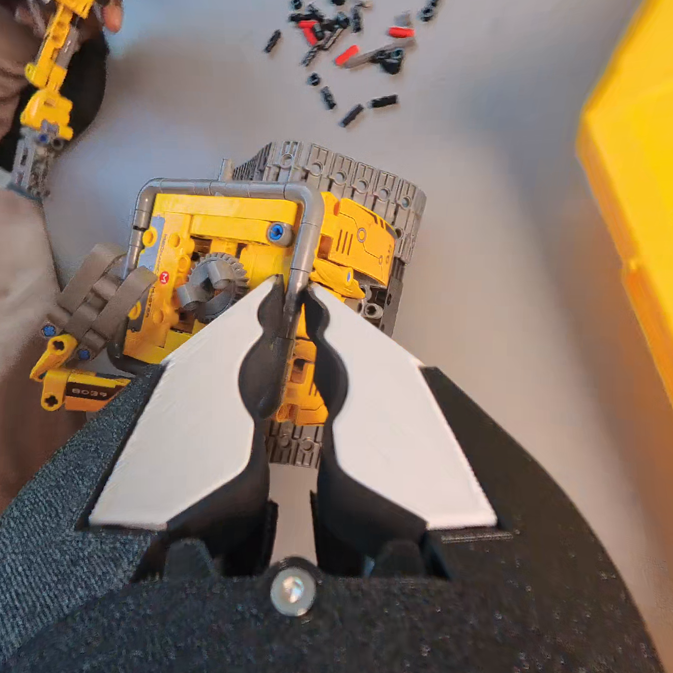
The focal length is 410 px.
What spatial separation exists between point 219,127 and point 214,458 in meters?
0.310

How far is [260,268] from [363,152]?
0.490 ft

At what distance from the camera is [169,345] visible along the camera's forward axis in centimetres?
16.1

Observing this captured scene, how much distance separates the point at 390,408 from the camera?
0.086 metres

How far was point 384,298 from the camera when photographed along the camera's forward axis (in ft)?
0.643

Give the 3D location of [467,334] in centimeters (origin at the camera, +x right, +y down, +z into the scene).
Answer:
(6.9, -0.1, 22.9)

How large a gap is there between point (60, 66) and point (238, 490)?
28.8 centimetres

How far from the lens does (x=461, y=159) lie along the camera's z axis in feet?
0.778

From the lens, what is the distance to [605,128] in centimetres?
16.5

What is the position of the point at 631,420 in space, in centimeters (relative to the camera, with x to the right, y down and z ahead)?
(13.1, 3.7, 20.0)

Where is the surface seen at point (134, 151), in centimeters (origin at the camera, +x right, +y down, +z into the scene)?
(-18.3, -16.7, 34.7)

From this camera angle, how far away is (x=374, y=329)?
10.9 centimetres

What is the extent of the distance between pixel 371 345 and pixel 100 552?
0.069 meters

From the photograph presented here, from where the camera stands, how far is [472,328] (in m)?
0.229

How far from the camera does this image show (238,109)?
0.302 m

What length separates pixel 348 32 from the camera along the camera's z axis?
0.270 metres
